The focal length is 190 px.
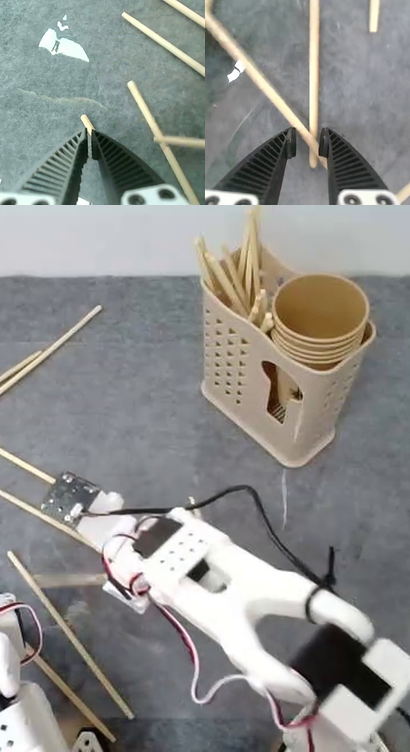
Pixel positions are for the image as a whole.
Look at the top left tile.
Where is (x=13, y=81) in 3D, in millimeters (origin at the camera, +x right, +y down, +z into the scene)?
(-78, -18, 168)

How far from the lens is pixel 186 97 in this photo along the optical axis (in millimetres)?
151

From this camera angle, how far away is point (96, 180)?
0.479ft

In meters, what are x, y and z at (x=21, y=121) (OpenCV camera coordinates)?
(-0.067, 0.015, 0.160)

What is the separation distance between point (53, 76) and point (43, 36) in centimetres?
3.9

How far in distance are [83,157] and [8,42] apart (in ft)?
0.427

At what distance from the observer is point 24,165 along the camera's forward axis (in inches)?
6.02

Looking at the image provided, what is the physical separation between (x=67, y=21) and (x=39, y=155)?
11.8 cm

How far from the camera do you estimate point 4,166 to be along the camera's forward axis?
155 millimetres

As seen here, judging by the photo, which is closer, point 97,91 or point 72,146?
point 72,146

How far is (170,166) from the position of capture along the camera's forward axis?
0.145m

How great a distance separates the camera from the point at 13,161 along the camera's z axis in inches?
6.09

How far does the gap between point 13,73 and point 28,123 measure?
0.047 m

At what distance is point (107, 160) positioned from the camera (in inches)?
3.88

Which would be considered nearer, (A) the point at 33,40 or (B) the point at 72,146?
(B) the point at 72,146

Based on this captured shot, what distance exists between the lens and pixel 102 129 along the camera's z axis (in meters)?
0.155
